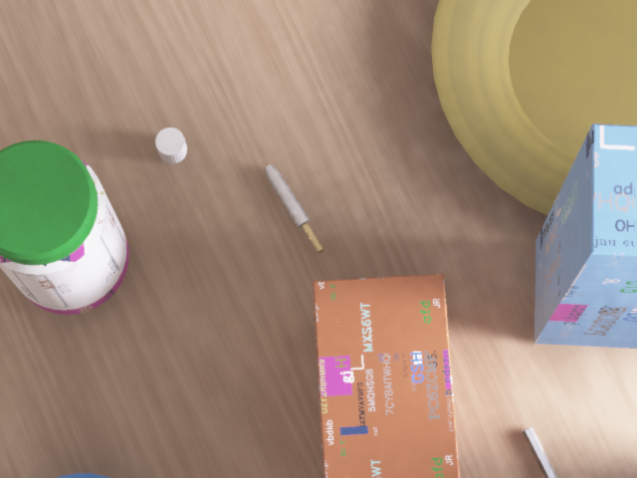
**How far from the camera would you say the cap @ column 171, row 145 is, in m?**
approx. 0.868 metres

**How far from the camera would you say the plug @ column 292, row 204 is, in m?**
approx. 0.867 metres

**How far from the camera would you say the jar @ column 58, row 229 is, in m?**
approx. 0.749 metres

